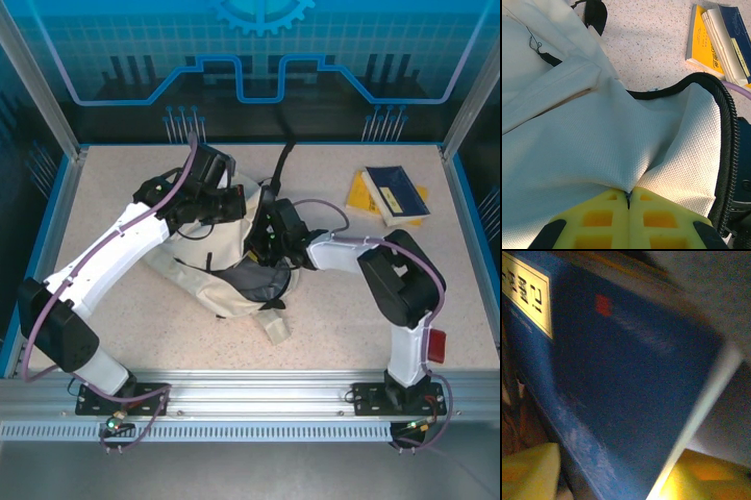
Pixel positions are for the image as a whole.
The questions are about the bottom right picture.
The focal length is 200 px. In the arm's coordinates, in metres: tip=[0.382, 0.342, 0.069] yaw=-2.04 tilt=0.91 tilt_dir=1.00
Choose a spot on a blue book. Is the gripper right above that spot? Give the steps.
Blue book: at (628, 370)
Where the gripper would land: (615, 447)
Error right in the picture ≈ 0.011 m
Error up in the picture ≈ 0.043 m
Picture right, in the arm's axes = (cos(yaw), sin(yaw)) = (cos(-2.04), sin(-2.04)) = (-0.452, -0.892)
Picture up, in the arm's axes = (-sin(yaw), cos(yaw)) = (0.892, -0.452)
Move = error right × picture right + error up × picture up = 0.011 × (-0.452, -0.892) + 0.043 × (0.892, -0.452) = (0.033, -0.029) m
Goal = tip + move = (0.382, 0.342) + (0.033, -0.029) = (0.415, 0.313) m
Distance to move = √(0.033² + (-0.029)²) = 0.044 m
Lined up (within 0.02 m)? 0.044 ≥ 0.02, so no
